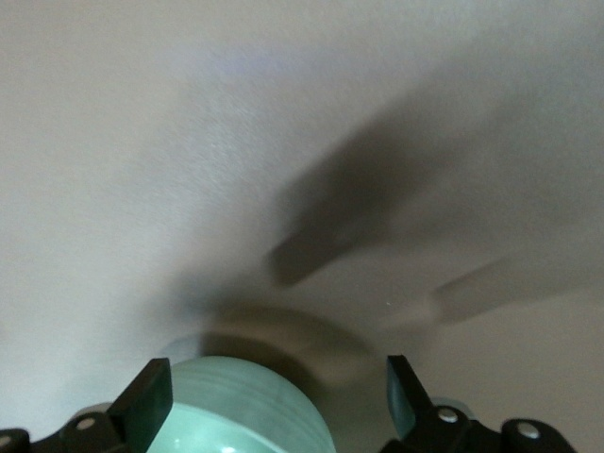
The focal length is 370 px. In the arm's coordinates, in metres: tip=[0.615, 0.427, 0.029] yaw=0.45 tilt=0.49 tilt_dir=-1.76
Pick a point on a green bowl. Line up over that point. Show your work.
Green bowl: pixel (236, 406)
Where the gripper would land: (300, 315)
Gap right in the picture ≈ -0.016 m
Gap up in the picture ≈ -0.017 m
Picture right, in the arm's axes = (cos(yaw), sin(yaw)) = (cos(0.45), sin(0.45)) = (0.900, 0.435)
Picture up, in the arm's axes = (-sin(yaw), cos(yaw)) = (-0.435, 0.900)
Move = gap right · picture right + gap up · picture up = -0.016 · (0.900, 0.435) + (-0.017) · (-0.435, 0.900) = (-0.007, -0.022) m
Goal = tip + move = (0.615, 0.427) + (-0.007, -0.022) = (0.608, 0.405) m
Length of the move = √((-0.007)² + (-0.022)²) = 0.023 m
Already lined up (within 0.02 m)? 0.023 ≥ 0.02, so no
